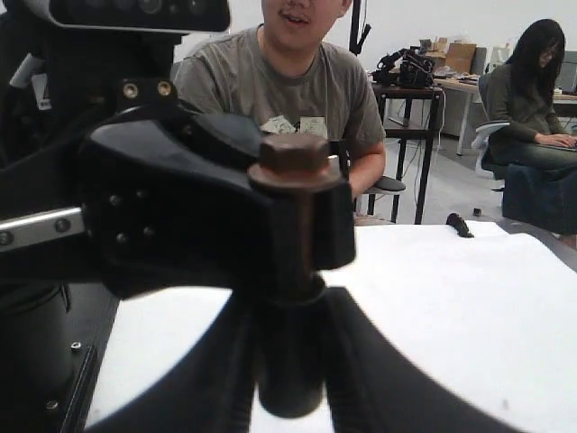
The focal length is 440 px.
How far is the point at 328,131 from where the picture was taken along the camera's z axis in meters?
0.81

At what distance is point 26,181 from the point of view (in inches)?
5.39

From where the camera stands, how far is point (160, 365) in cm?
41.0

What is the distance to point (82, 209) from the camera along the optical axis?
0.14 meters

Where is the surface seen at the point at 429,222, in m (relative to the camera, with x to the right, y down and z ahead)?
(0.848, 0.152, 2.667)

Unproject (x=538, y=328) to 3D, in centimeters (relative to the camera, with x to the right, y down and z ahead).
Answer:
(27.3, 14.4, 48.7)

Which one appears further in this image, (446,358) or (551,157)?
(551,157)

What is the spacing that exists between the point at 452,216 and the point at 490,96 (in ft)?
6.67

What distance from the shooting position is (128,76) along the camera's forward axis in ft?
0.59

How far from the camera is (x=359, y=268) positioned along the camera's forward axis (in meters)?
0.60

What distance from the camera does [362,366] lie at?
0.257ft

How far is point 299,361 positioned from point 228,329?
0.02 metres

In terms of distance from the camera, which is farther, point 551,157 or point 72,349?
point 551,157

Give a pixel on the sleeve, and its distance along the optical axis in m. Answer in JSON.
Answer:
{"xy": [289, 360], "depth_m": 0.105}

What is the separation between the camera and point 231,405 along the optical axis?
0.07m

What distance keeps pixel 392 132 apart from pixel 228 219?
78.38 inches

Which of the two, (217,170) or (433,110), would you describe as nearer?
(217,170)

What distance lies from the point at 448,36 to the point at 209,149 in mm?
4432
